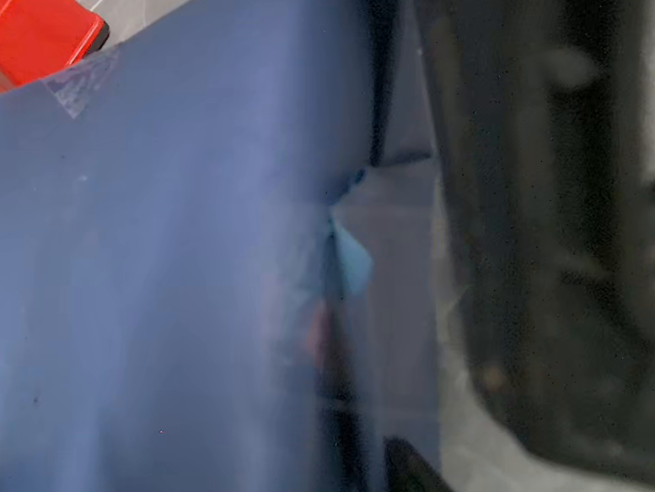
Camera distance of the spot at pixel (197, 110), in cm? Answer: 10.1 cm.
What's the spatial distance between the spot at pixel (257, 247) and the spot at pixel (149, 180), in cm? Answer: Around 3.2 cm.
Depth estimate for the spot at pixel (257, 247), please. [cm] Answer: Maybe 8.1 cm.
